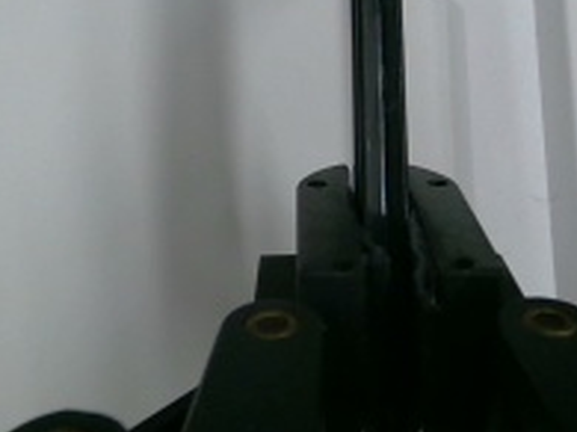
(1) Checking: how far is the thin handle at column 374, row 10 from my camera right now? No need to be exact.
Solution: Around 97 mm.
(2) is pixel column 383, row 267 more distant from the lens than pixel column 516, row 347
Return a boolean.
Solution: true
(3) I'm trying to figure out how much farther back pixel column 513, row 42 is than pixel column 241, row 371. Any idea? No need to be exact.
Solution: Pixel column 513, row 42 is 180 mm farther back.
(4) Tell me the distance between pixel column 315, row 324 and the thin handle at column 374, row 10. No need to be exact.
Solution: About 51 mm.
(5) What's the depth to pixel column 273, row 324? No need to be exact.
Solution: It's 75 mm away.
